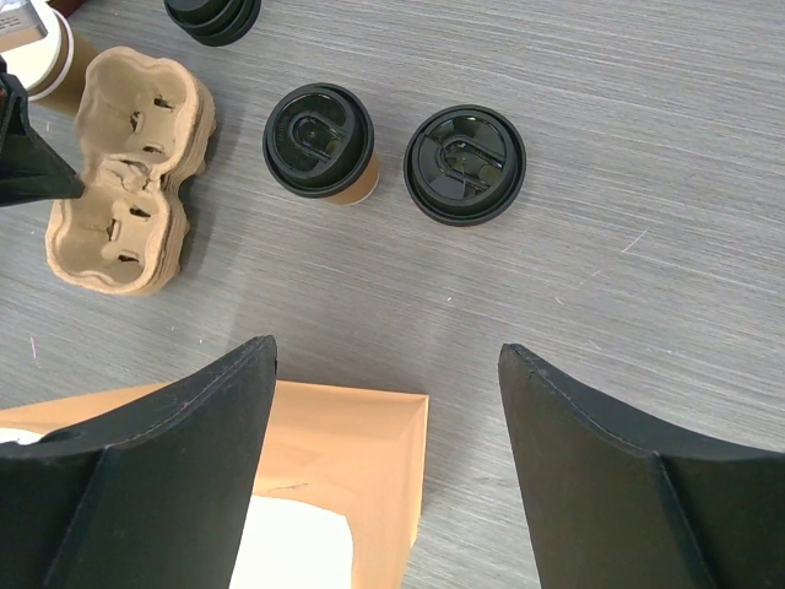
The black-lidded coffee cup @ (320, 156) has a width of 84 mm.
